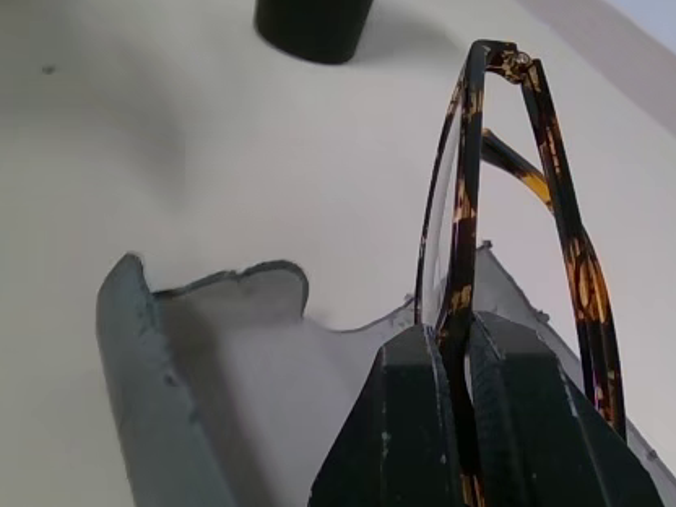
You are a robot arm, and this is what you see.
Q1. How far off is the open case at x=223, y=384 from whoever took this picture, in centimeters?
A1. The depth is 17.3 centimeters.

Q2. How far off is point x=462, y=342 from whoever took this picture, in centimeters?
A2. The depth is 8.4 centimeters.

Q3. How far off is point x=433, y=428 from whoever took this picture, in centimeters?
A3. The depth is 6.4 centimeters.

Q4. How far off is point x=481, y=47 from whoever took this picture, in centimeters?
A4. The depth is 11.2 centimeters.

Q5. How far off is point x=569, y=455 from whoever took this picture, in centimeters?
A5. The depth is 6.0 centimeters.

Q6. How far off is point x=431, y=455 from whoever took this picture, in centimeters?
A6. The depth is 6.1 centimeters.

